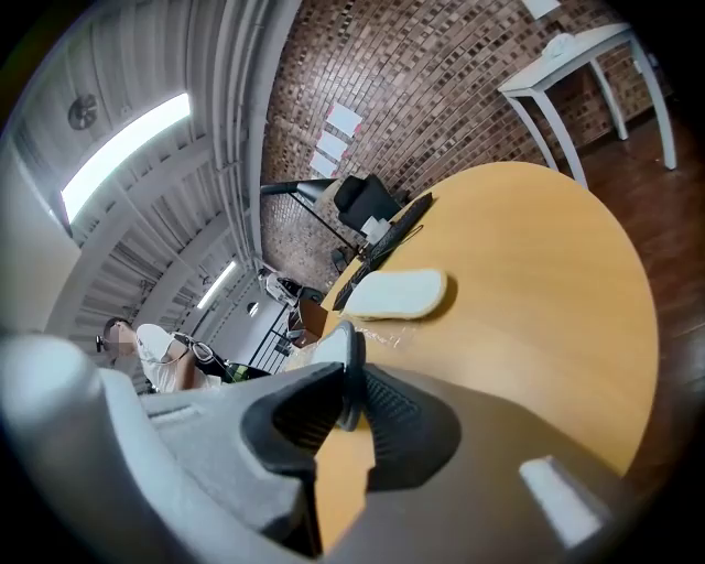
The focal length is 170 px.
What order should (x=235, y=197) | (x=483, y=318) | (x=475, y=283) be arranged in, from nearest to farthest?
(x=483, y=318)
(x=475, y=283)
(x=235, y=197)

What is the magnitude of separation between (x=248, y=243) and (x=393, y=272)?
14.140ft

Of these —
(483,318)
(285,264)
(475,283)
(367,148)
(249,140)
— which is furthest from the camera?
(285,264)

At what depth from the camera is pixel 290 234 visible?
294.4 centimetres

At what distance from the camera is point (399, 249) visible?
0.417 metres

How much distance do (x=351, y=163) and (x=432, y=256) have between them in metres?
1.649

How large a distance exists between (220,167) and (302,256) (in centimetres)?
219.5

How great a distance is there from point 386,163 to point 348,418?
1727 millimetres

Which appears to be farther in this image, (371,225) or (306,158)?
(306,158)

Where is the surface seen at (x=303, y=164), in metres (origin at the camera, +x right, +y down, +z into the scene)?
(-0.588, -1.349, 1.665)

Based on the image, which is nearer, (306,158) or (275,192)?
(275,192)

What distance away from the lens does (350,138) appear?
4.100 ft

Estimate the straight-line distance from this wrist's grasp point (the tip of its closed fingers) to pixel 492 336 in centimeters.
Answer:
12.1

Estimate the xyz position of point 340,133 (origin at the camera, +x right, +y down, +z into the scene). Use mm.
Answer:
(-122, -1357, 1243)

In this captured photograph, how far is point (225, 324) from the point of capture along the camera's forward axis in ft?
12.476

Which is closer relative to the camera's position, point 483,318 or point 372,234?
point 483,318

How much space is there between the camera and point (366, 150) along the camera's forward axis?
4.251 ft

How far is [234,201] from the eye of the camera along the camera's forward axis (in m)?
2.132

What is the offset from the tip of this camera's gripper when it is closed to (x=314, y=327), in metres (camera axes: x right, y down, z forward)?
(-0.125, 0.104, 0.429)

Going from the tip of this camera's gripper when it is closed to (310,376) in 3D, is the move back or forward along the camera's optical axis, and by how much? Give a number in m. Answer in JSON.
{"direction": "back", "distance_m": 0.025}

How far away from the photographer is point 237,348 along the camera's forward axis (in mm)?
3815

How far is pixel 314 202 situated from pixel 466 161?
129.9cm

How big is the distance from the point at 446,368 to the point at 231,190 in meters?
2.959

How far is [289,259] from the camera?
149.79 inches

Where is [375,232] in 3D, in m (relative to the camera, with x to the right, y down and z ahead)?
(0.079, -0.180, 0.612)

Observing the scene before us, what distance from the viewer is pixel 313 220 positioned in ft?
7.867

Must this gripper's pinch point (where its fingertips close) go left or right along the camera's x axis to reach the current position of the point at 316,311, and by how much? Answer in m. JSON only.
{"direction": "left", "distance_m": 0.132}
